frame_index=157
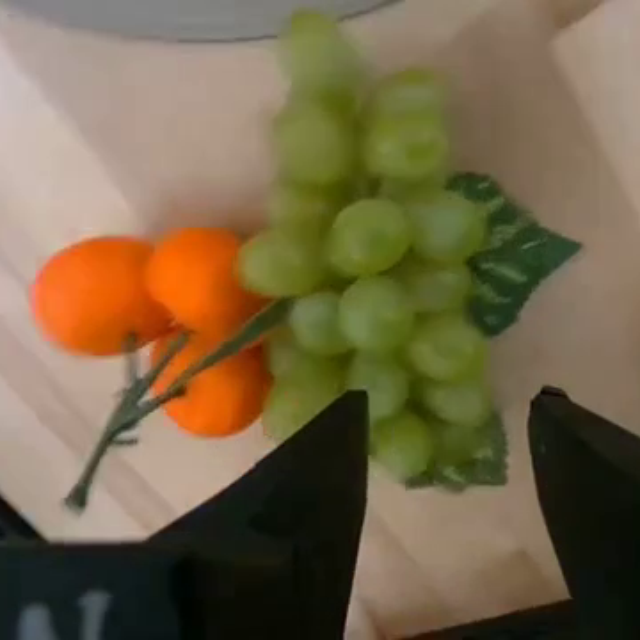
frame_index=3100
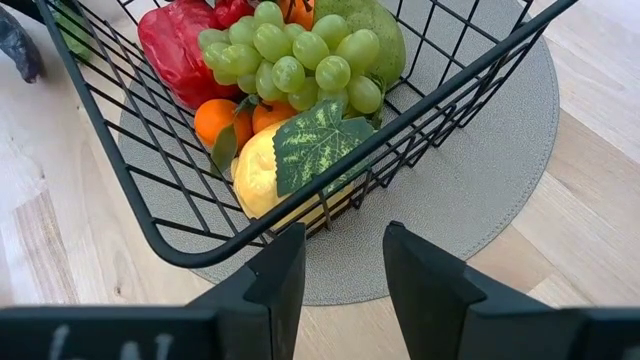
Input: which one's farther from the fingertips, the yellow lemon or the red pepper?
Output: The red pepper.
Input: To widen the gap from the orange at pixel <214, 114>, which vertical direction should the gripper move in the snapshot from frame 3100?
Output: Down.
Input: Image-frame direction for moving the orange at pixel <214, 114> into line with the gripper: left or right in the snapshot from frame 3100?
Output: Right.
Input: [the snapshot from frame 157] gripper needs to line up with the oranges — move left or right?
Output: Left.
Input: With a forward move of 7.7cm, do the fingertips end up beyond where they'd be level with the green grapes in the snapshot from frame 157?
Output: Yes.
